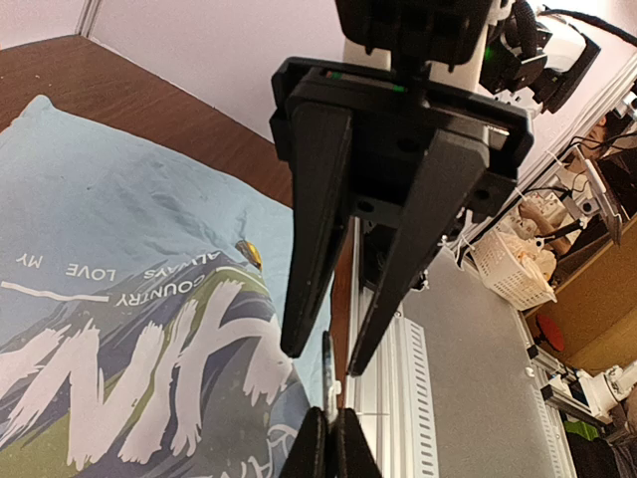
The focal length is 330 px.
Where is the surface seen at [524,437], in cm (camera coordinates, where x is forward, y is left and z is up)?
(41.8, -31.8, -30.5)

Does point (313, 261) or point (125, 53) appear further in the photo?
point (125, 53)

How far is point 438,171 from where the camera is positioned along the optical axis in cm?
9.3

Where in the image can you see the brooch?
[328,363]

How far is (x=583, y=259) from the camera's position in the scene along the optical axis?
223.0cm

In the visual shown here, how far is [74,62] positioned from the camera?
1.312 ft

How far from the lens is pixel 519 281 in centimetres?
69.3

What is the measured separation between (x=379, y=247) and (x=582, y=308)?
2463mm

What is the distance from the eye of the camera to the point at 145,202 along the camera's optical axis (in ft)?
1.049

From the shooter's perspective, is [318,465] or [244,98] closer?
[318,465]

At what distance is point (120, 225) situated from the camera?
0.924 feet

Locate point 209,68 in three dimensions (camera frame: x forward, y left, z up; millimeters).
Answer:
(572, 234, 359)

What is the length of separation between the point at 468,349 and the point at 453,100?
0.487 metres

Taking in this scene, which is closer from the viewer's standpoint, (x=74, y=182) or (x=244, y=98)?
(x=74, y=182)

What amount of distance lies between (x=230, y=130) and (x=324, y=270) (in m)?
0.505

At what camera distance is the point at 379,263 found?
1.627ft

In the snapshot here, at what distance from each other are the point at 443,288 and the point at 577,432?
60.1 cm

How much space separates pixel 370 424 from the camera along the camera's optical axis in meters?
0.298
